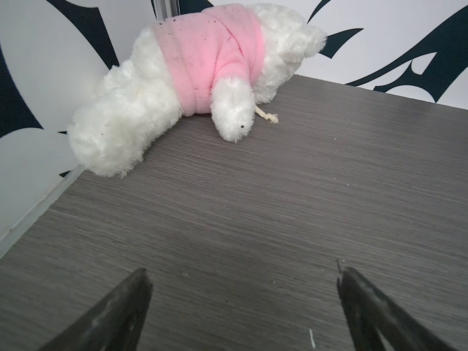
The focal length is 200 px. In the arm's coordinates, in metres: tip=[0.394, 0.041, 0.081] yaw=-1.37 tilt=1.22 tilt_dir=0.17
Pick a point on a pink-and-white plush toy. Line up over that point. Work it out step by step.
Pink-and-white plush toy: pixel (197, 76)
Where the gripper would land: (233, 308)
Error right in the picture ≈ -0.047 m
Error up in the picture ≈ 0.187 m
Picture right, in the arm's axes = (cos(yaw), sin(yaw)) = (cos(-1.37), sin(-1.37)) = (0.199, -0.980)
Picture up, in the arm's axes = (-sin(yaw), cos(yaw)) = (0.980, 0.199)
Move = error right × picture right + error up × picture up = -0.047 × (0.199, -0.980) + 0.187 × (0.980, 0.199) = (0.174, 0.083) m
New position = tip + move = (0.394, 0.041) + (0.174, 0.083) = (0.568, 0.124) m
Length of the move = √(0.174² + 0.083²) = 0.193 m
Lined up before the move (within 0.02 m)? 0.193 ≥ 0.02, so no
